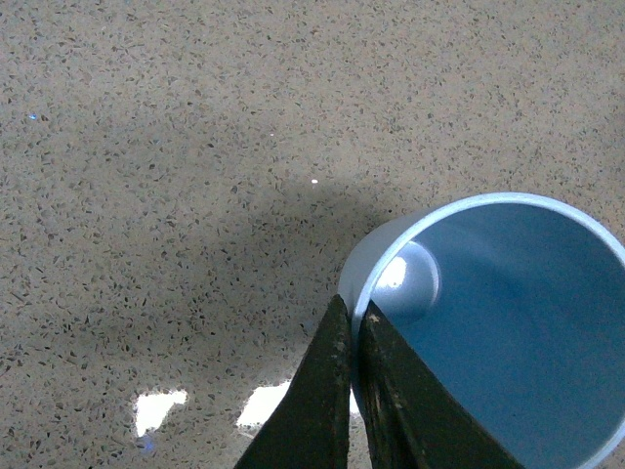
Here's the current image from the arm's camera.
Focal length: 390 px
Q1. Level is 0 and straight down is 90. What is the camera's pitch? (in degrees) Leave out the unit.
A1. 73

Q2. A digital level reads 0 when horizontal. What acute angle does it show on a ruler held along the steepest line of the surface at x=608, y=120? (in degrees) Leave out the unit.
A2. 0

